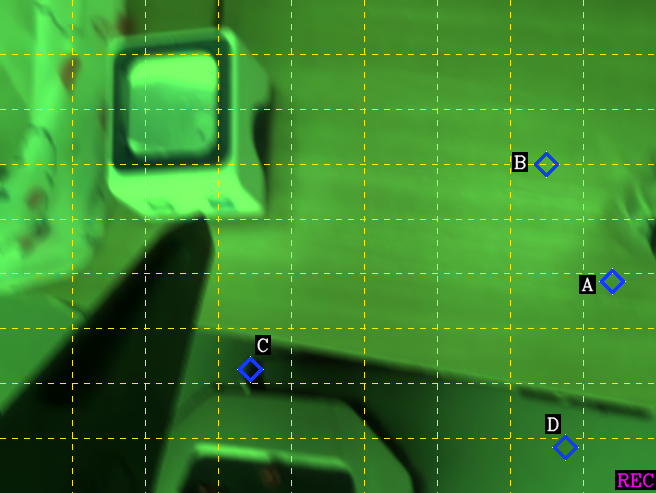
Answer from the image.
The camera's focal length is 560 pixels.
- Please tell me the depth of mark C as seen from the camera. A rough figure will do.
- About 111 centimetres
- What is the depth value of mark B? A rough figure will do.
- About 36 centimetres
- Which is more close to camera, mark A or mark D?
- Mark A
